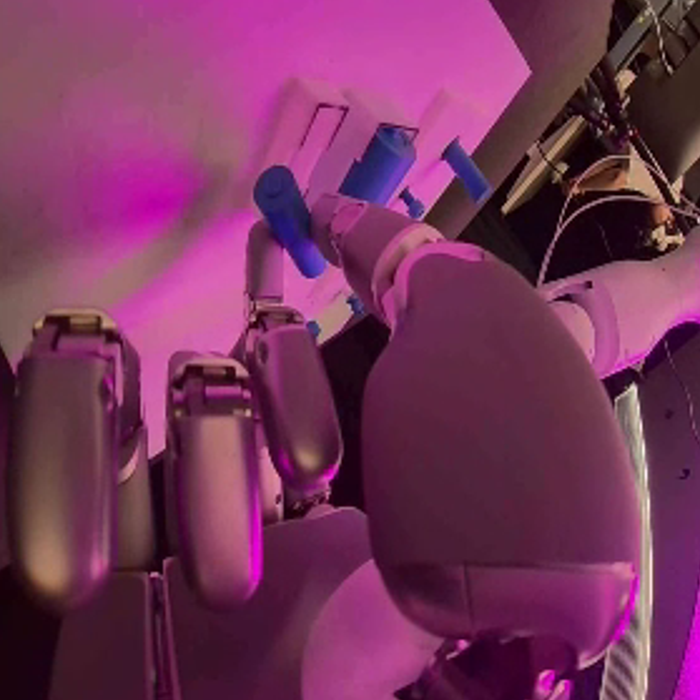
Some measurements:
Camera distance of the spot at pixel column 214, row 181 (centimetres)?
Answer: About 11.6 centimetres.
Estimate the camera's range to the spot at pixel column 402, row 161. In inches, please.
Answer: About 5.6 inches.
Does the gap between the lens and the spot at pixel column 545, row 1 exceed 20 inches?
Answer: No.
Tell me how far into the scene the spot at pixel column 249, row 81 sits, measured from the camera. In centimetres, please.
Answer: About 9.3 centimetres.
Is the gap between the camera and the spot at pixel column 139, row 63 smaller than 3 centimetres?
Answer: No.
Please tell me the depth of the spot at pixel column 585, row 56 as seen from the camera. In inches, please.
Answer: About 14.7 inches.
